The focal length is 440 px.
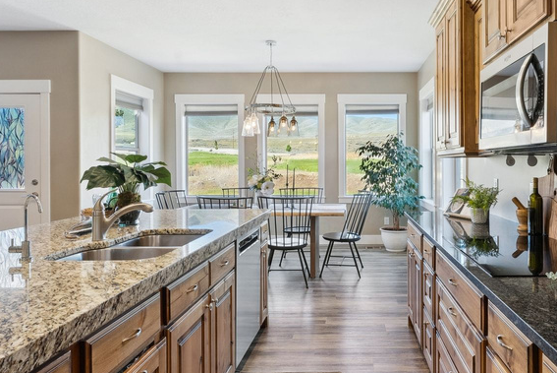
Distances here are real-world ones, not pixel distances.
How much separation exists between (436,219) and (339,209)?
1877 millimetres

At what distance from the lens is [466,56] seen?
2.62 metres

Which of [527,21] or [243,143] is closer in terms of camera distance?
[527,21]

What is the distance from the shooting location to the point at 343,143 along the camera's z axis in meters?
6.50

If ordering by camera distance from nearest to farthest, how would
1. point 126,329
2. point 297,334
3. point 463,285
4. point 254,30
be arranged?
point 126,329, point 463,285, point 297,334, point 254,30

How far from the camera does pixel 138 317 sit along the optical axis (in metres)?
1.42

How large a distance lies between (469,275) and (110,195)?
2127mm

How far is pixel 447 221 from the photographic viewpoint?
9.64 feet

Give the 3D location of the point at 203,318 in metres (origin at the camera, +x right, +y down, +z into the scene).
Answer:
(-0.30, 0.57, 2.00)

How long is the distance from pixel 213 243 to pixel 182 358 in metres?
0.51

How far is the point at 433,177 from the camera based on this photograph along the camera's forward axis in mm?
5402

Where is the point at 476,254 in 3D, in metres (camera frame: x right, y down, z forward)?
(0.85, 0.29, 1.78)

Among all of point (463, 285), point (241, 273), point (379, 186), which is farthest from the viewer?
point (379, 186)

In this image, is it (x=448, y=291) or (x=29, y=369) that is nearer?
(x=29, y=369)

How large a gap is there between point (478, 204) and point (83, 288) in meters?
2.19

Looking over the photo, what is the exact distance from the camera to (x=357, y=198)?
586 centimetres

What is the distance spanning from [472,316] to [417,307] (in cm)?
135

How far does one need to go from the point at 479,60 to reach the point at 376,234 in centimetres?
418

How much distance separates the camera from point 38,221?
5252 mm

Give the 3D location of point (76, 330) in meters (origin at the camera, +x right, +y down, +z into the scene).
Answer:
(-0.45, 0.33, 1.10)

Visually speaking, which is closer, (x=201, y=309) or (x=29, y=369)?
(x=29, y=369)

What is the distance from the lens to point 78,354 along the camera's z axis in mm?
1152

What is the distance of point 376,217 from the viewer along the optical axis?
642cm
